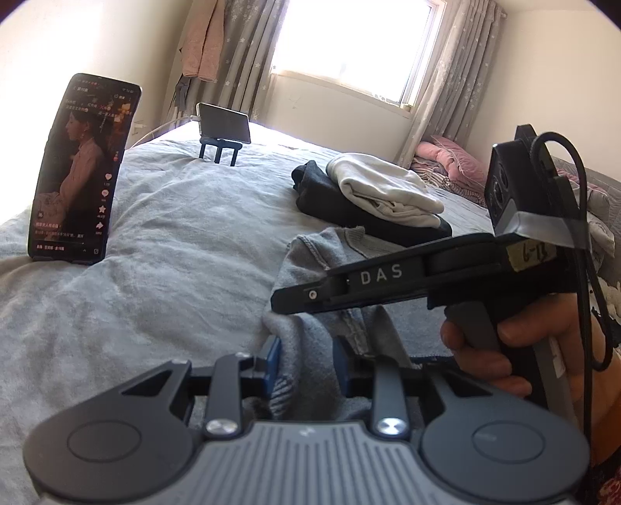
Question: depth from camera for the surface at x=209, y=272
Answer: roughly 22.5 cm

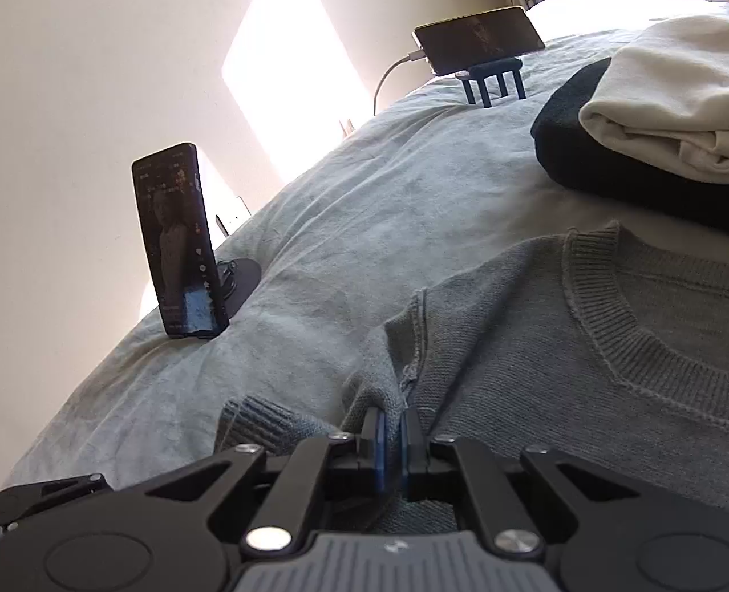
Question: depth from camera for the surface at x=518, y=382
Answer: roughly 17.1 cm

